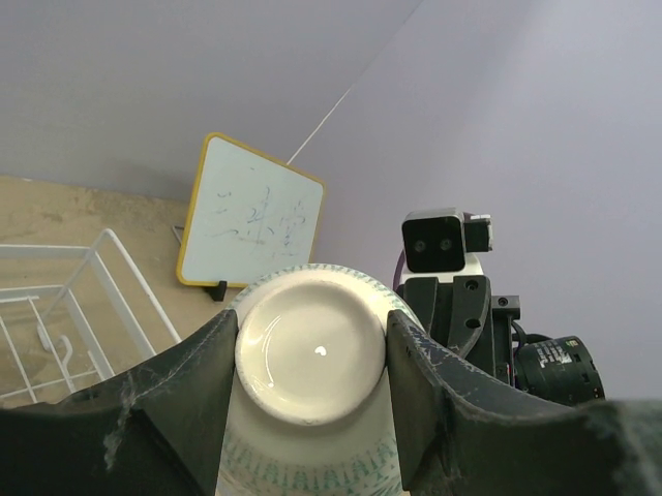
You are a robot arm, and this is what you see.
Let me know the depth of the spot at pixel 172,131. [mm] Measured from the camera, the spot at pixel 172,131 is 616 mm away.
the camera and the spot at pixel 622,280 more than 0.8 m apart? Nope.
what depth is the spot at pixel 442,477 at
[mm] The spot at pixel 442,477 lies at roughly 74 mm from the camera.
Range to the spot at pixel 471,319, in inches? Looking through the camera, the spot at pixel 471,319 is about 8.8 in away.
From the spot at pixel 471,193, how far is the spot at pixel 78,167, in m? Going straight from the spot at pixel 471,193 to the spot at pixel 78,167 covers 0.612 m.
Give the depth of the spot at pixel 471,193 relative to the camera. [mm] Seen from the camera, the spot at pixel 471,193 lies at a depth of 700 mm.
